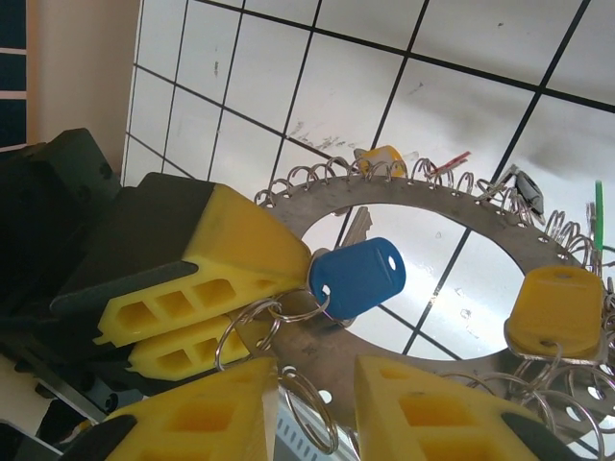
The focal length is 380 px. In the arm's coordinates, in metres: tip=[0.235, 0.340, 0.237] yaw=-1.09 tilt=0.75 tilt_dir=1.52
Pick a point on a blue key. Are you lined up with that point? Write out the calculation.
Blue key: pixel (357, 277)
Where the gripper would land if lowered vertically: (512, 251)
Error right in the image: about -0.010 m
Error up in the image: about 0.016 m (measured parallel to the ground, though from here the point appears below the landing spot)
Image right, in the arm's axes = (cos(yaw), sin(yaw)) = (cos(-1.09), sin(-1.09)) = (0.462, -0.887)
Image up, in the arm's axes = (-sin(yaw), cos(yaw)) = (0.887, 0.462)
Move = error right * image right + error up * image up = -0.010 * (0.462, -0.887) + 0.016 * (0.887, 0.462) = (0.010, 0.016) m
New position = tip + move = (0.235, 0.340) + (0.010, 0.016) = (0.245, 0.356) m
Distance to move = sqrt(0.010^2 + 0.016^2) = 0.019 m
Lined up (within 0.02 m)? 0.019 < 0.02, so yes
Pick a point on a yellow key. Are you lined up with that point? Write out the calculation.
Yellow key: pixel (557, 309)
Where the gripper would land if lowered vertically: (512, 251)
Error right in the image: about 0.043 m
Error up in the image: about 0.006 m (measured parallel to the ground, though from here the point appears below the landing spot)
Image right, in the arm's axes = (cos(yaw), sin(yaw)) = (cos(-1.09), sin(-1.09)) = (0.462, -0.887)
Image up, in the arm's axes = (-sin(yaw), cos(yaw)) = (0.887, 0.462)
Move = error right * image right + error up * image up = 0.043 * (0.462, -0.887) + 0.006 * (0.887, 0.462) = (0.025, -0.035) m
New position = tip + move = (0.235, 0.340) + (0.025, -0.035) = (0.260, 0.305) m
Distance to move = sqrt(0.025^2 + (-0.035)^2) = 0.043 m
Lined up (within 0.02 m)? 0.043 >= 0.02, so no
